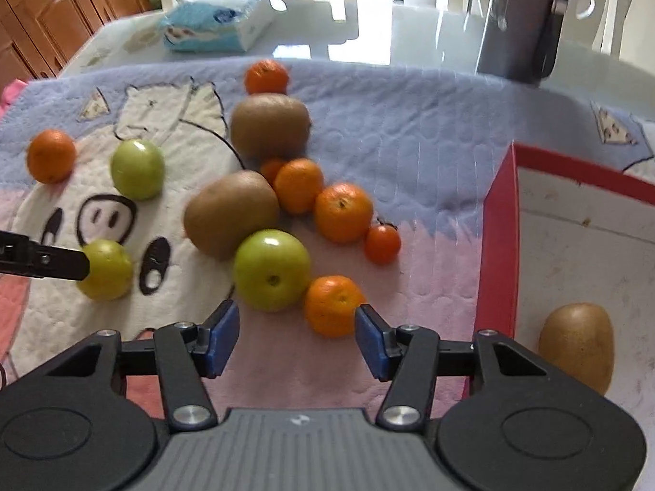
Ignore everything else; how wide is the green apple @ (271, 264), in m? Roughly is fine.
About 0.05 m.
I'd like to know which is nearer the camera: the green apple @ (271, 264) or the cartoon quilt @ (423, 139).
The green apple.
